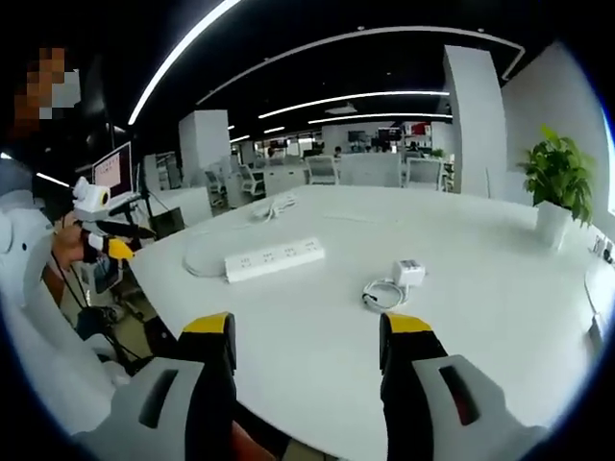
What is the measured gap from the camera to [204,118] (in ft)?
12.316

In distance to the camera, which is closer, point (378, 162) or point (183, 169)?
point (378, 162)

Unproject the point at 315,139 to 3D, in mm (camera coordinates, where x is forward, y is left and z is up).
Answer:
(5031, -217, 2401)

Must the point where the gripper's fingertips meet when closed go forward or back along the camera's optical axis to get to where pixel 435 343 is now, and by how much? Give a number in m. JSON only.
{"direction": "back", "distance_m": 0.061}

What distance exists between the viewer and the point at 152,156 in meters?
3.869

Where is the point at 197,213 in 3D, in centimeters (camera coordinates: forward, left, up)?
(208.6, 126.0, 18.7)

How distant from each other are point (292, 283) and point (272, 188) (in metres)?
3.155

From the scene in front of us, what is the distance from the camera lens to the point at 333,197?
0.938 m

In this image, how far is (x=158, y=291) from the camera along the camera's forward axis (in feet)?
1.081

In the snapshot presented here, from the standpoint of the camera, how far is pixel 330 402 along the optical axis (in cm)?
14.3

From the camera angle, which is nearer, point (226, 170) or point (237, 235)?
point (237, 235)

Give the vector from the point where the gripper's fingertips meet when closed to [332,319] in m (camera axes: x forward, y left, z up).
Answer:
(0.131, -0.022, -0.067)

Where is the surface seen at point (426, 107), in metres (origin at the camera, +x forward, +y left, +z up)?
(3.883, -3.071, 3.185)

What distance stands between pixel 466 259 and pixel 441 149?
5192 mm

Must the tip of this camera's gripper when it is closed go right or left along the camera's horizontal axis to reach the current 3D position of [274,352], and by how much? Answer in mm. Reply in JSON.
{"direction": "left", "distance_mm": 51}

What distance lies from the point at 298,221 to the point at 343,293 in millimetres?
382

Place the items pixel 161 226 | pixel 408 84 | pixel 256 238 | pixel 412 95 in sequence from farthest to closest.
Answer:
pixel 412 95
pixel 408 84
pixel 161 226
pixel 256 238

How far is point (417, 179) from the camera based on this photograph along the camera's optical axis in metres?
2.055

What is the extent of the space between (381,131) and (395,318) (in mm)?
5481

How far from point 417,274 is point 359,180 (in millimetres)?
1235

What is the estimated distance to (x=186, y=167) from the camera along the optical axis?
13.347ft

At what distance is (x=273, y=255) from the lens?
1.295ft

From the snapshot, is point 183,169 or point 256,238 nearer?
point 256,238

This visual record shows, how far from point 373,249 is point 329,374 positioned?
30.5cm

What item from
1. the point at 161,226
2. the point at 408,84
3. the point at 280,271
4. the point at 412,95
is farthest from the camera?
the point at 412,95

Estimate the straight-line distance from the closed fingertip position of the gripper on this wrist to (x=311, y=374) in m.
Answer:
0.114

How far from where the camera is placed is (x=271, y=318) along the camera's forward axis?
0.884 ft
